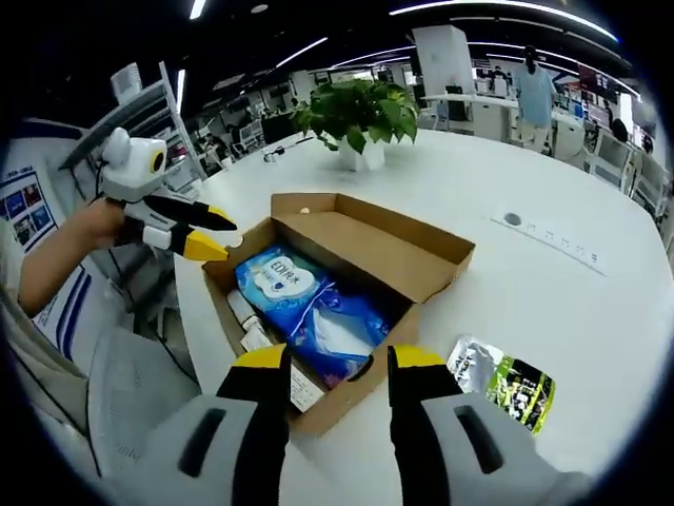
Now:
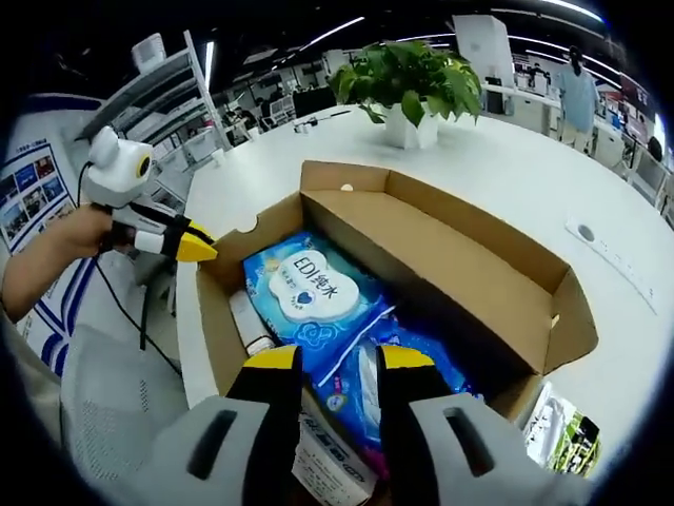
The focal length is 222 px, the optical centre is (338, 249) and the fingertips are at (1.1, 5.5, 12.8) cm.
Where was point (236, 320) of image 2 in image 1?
[233, 309]
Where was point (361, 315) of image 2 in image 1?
[315, 291]
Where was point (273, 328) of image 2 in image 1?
[259, 307]
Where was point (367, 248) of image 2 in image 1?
[319, 251]
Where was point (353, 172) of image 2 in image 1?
[309, 198]
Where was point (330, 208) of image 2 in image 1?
[293, 227]
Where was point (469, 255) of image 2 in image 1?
[389, 248]
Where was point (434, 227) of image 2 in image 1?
[368, 232]
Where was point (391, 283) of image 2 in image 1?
[333, 269]
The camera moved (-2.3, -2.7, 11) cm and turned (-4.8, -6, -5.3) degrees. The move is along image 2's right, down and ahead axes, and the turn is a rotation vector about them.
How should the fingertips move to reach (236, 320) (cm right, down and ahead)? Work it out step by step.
In image 1: (233, 309)
Lens distortion: large, but it mostly cancels out here
Corrected for the turn = (233, 309) rotated by (4.8, 6, 5.3) degrees = (258, 279)
Shift in y = 279 - 320 = -41 px
Pixels from centre = 279 - 249 = 30 px
Depth = (focal length * move down - pixels from centre * move ahead) / shift = (222 * (-2.7) - 30 * 11) / (-41) = (-599.4 - 330) / (-41) = -929.4 / (-41) = 22.7 cm
Right of the camera ~ -11.7 cm
Down from the camera ~ 8.3 cm
From the fingertips = (right, down, depth) - fingertips = (-11.7, 8.3, 22.7) - (1.1, 5.5, 12.8) = (-12.8, 2.8, 9.9) cm
Between the fingers? no
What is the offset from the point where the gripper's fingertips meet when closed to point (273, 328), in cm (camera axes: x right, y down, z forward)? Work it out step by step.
In image 1: (259, 307)
Lens distortion: small
Corrected for the turn = (259, 307) rotated by (4.8, 6, 5.3) degrees = (281, 280)
Shift in y = 280 - 328 = -48 px
Pixels from centre = 280 - 249 = 31 px
Depth = (focal length * move down - pixels from centre * move ahead) / shift = (222 * (-2.7) - 31 * 11) / (-48) = (-599.4 - 341) / (-48) = -940.4 / (-48) = 19.6 cm
Right of the camera ~ -6.2 cm
Down from the camera ~ 7.6 cm
From the fingertips = (right, down, depth) - fingertips = (-6.2, 7.6, 19.6) - (1.1, 5.5, 12.8) = (-7.3, 2.1, 6.8) cm
Between the fingers? no
